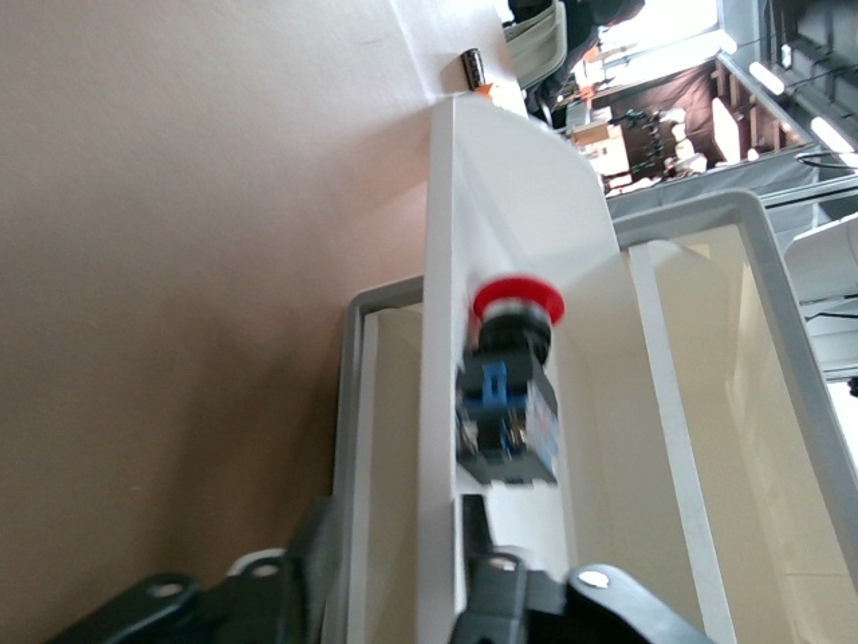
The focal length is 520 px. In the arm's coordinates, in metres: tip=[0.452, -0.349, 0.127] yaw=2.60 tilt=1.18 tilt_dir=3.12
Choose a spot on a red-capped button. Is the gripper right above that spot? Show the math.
Red-capped button: at (519, 287)
Where the gripper would land: (124, 531)
Error right in the picture ≈ 0.039 m
Error up in the picture ≈ 0.092 m
Picture right, in the arm's axes = (cos(yaw), sin(yaw)) = (cos(2.60), sin(2.60)) = (-0.857, 0.516)
Picture up, in the arm's axes = (-sin(yaw), cos(yaw)) = (-0.516, -0.857)
Move = error right × picture right + error up × picture up = 0.039 × (-0.857, 0.516) + 0.092 × (-0.516, -0.857) = (-0.081, -0.059) m
Goal = tip + move = (0.452, -0.349) + (-0.081, -0.059) = (0.371, -0.408) m
Length of the move = √((-0.081)² + (-0.059)²) = 0.100 m
Lined up (within 0.02 m)? 0.100 ≥ 0.02, so no
